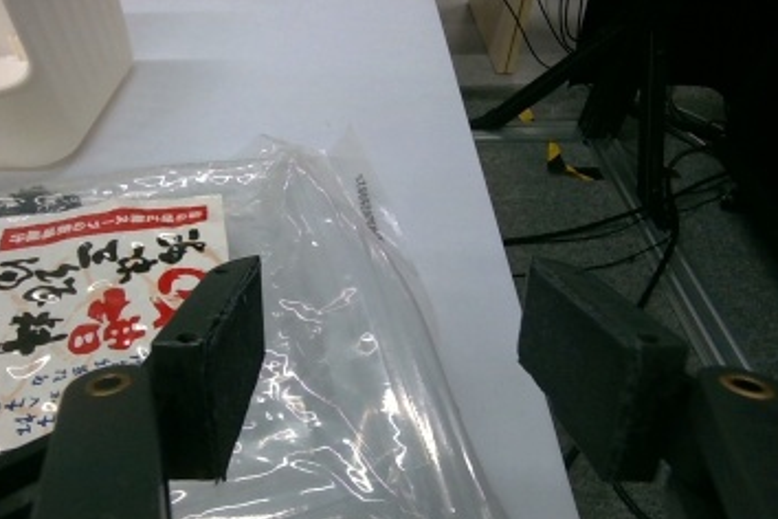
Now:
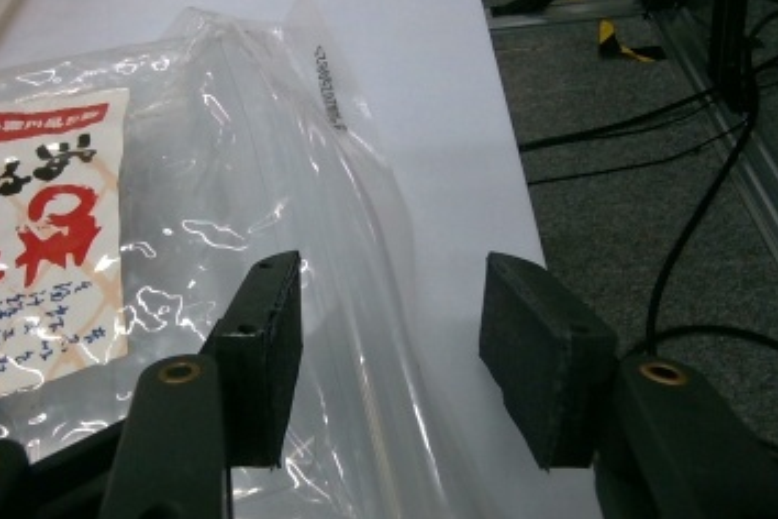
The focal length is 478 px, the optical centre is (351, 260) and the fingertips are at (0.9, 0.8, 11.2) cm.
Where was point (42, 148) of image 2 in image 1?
[160, 237]
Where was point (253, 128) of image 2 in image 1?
[321, 233]
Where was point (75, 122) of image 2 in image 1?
[184, 219]
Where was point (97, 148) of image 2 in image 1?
[206, 241]
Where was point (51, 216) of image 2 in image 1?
[178, 291]
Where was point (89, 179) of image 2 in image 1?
[205, 265]
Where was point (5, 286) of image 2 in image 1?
[147, 342]
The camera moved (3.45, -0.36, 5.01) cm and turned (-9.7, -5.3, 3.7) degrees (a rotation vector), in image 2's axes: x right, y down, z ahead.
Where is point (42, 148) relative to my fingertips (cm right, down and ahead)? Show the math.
Same point in image 1: (160, 237)
Lens distortion: small
Without the rotation = (160, 237) rotated by (9.7, 5.3, -3.7) degrees = (203, 167)
Disparity in x = 203 − 42 = 161 px
Pixels from centre = 203 − 351 = -148 px
Depth = (focal length × move right − pixels from centre × move ahead) ÷ disparity = (478 × 3.45 − (-148) × 5.01) ÷ 161 = (1649.1 − (-741.48)) ÷ 161 = 2390.58 ÷ 161 = 14.8 cm
Right of the camera = (x − centre x) × depth ÷ focal length = (42 − 351) × 14.8 ÷ 478 = -9.6 cm
Down from the camera = (y − centre y) × depth ÷ focal length = (148 − 260) × 14.8 ÷ 478 = -3.5 cm
From the fingertips = (right, down, depth) − fingertips = (-9.6, -3.5, 14.8) − (0.9, 0.8, 11.2) = (-10.5, -4.3, 3.6) cm
Is that point where the fingertips would close? no
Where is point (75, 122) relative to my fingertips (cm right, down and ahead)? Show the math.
Same point in image 1: (184, 219)
Lens distortion: small
Without the rotation = (184, 219) rotated by (9.7, 5.3, -3.7) degrees = (224, 147)
Disparity in x = 224 − 75 = 149 px
Pixels from centre = 224 − 351 = -127 px
Depth = (focal length × move right − pixels from centre × move ahead) ÷ disparity = (478 × 3.45 − (-127) × 5.01) ÷ 149 = (1649.1 − (-636.27)) ÷ 149 = 2285.37 ÷ 149 = 15.3 cm
Right of the camera = (x − centre x) × depth ÷ focal length = (75 − 351) × 15.3 ÷ 478 = -8.8 cm
Down from the camera = (y − centre y) × depth ÷ focal length = (122 − 260) × 15.3 ÷ 478 = -4.4 cm
From the fingertips = (right, down, depth) − fingertips = (-8.8, -4.4, 15.3) − (0.9, 0.8, 11.2) = (-9.7, -5.2, 4.1) cm
Is that point where the fingertips would close? no
